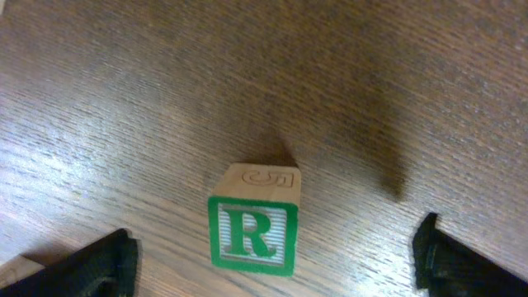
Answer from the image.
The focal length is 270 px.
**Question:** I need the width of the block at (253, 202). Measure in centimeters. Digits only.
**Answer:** 2.9

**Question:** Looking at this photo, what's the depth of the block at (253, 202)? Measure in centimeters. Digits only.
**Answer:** 8.5

